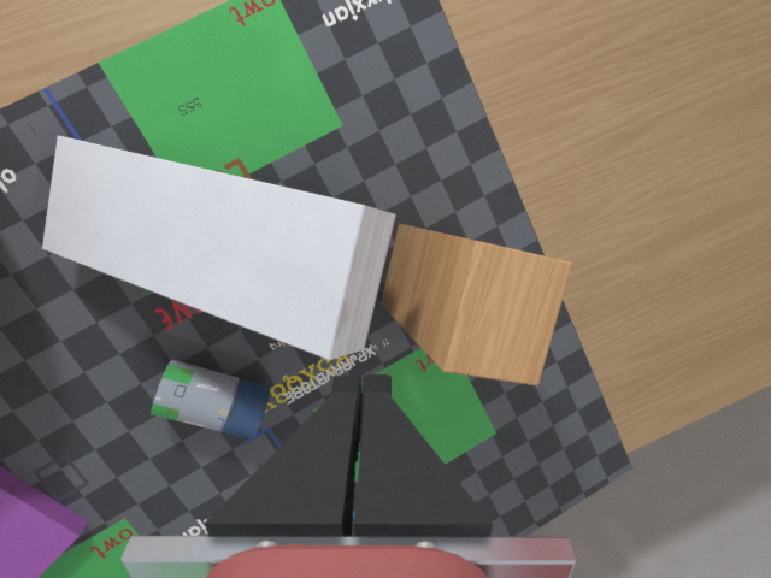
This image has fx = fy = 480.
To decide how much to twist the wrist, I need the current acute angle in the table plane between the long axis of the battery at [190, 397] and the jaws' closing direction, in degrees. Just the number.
22
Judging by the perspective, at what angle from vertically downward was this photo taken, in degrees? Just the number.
16
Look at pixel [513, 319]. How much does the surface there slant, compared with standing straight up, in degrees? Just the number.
90
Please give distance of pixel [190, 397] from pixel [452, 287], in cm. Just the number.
16.8
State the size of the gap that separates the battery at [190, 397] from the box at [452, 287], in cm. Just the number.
8.7
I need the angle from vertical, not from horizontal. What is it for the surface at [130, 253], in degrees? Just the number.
52
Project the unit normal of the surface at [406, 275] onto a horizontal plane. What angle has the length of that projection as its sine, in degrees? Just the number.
90
